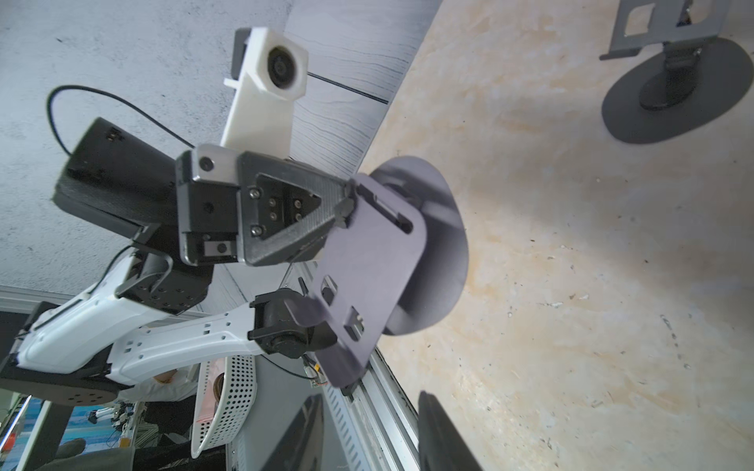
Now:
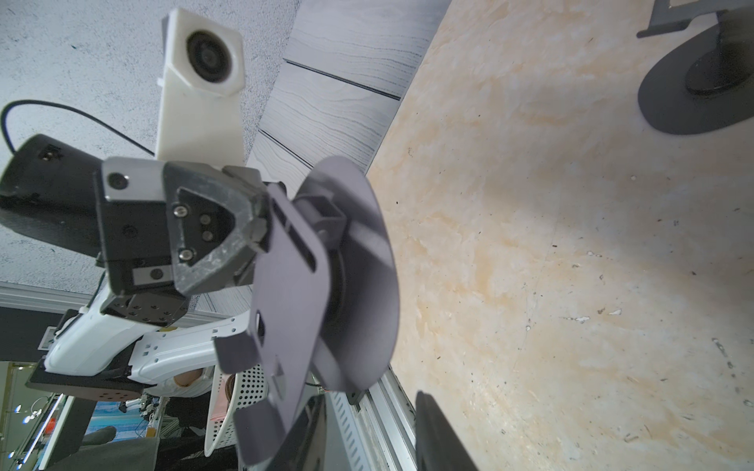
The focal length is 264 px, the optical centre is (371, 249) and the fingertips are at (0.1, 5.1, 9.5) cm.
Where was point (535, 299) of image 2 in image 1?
[516, 288]
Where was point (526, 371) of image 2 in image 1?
[507, 353]
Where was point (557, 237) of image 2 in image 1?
[534, 232]
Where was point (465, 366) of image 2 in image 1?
[453, 352]
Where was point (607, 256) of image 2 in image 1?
[577, 249]
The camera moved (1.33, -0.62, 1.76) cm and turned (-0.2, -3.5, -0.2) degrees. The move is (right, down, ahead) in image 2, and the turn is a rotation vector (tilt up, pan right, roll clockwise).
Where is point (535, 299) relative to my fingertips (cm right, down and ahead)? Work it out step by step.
Same point in image 1: (516, 288)
Lens distortion: small
Corrected for the turn = (516, 288) rotated by (0.2, 3.5, 0.2) degrees = (538, 289)
Disparity in y = 289 - 299 = -10 px
Pixels from centre = 289 - 249 = 40 px
Depth = (focal length * move down - pixels from centre * move ahead) / disparity = (264 * (-0.62) - 40 * 1.76) / (-10) = (-163.68 - 70.4) / (-10) = -234.08 / (-10) = 23.4 cm
Right of the camera ~ 14.5 cm
Down from the camera ~ 4.1 cm
From the fingertips = (right, down, depth) - fingertips = (14.5, 4.1, 23.4) - (0.1, 5.1, 9.5) = (14.4, -1.0, 13.9) cm
Between the fingers? no
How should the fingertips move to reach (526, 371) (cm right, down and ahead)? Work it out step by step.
Same point in image 1: (507, 353)
Lens distortion: small
Corrected for the turn = (507, 353) rotated by (0.2, 3.5, 0.2) degrees = (528, 356)
Disparity in y = 356 - 371 = -15 px
Pixels from centre = 356 - 249 = 107 px
Depth = (focal length * move down - pixels from centre * move ahead) / disparity = (264 * (-0.62) - 107 * 1.76) / (-15) = (-163.68 - 188.32) / (-15) = -352 / (-15) = 23.5 cm
Right of the camera ~ 13.7 cm
Down from the camera ~ 10.1 cm
From the fingertips = (right, down, depth) - fingertips = (13.7, 10.1, 23.5) - (0.1, 5.1, 9.5) = (13.6, 5.0, 14.0) cm
Between the fingers? no
